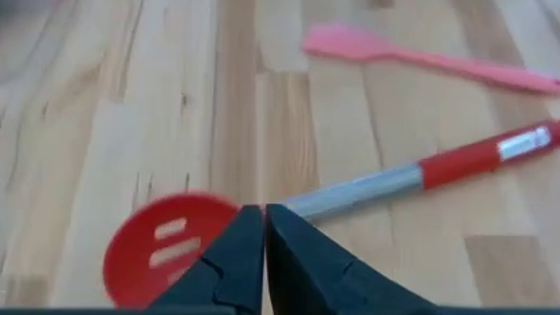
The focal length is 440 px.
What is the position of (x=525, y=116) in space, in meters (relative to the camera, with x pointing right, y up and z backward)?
(0.183, 0.031, -0.354)

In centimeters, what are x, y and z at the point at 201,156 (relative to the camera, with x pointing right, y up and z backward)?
(-5.9, 0.1, -32.5)

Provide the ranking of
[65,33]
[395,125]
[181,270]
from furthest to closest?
[65,33] > [395,125] > [181,270]

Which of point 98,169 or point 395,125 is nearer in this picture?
point 98,169

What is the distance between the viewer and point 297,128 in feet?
1.121

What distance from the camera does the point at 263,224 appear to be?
0.091 metres

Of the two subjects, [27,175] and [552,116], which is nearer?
[27,175]

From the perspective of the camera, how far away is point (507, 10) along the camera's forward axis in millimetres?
422

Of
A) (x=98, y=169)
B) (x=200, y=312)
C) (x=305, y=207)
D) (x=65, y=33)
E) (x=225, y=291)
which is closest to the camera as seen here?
(x=200, y=312)

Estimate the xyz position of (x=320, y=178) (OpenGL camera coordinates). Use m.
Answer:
(0.028, -0.015, -0.317)

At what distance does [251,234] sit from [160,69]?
318 mm

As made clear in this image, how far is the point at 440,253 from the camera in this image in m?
0.291

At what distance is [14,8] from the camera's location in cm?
41.7

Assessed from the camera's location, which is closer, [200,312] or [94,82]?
[200,312]

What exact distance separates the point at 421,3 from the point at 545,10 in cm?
10.8

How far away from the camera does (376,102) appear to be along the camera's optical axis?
35.8 cm

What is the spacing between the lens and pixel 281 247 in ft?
0.278

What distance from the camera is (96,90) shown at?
1.176ft

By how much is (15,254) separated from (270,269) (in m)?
0.259

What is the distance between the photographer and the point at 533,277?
284 millimetres

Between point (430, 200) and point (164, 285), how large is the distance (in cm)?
18.4

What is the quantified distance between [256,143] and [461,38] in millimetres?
209

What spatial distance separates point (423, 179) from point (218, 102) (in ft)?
0.537
